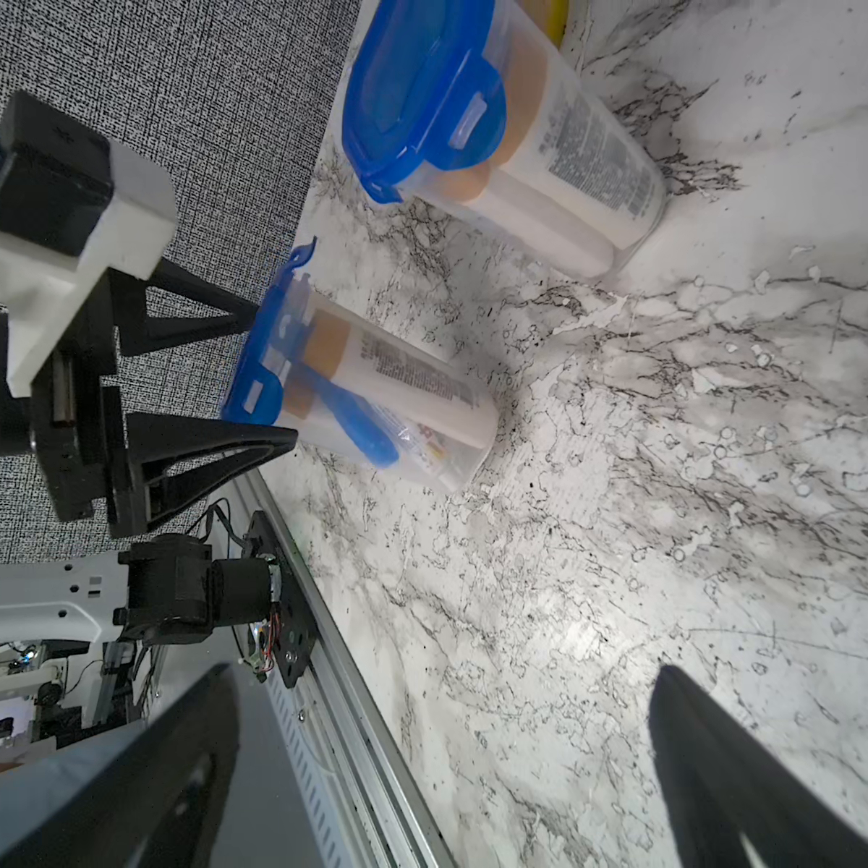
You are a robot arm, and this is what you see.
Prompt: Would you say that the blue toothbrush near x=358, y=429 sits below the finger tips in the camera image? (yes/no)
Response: No.

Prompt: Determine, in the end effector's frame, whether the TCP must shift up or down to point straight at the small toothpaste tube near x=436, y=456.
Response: Move down.

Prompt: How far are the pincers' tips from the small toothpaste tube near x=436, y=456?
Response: The gap is 20.9 centimetres.

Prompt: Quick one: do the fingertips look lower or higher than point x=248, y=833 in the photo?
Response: The fingertips are higher in the photo.

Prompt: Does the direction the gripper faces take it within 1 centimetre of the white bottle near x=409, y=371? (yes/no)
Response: No

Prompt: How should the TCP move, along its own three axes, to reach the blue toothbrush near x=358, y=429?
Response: Go 4.9 centimetres left, 3.1 centimetres down and 16.6 centimetres forward.

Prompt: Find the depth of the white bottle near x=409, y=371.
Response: About 26.5 centimetres from the camera.

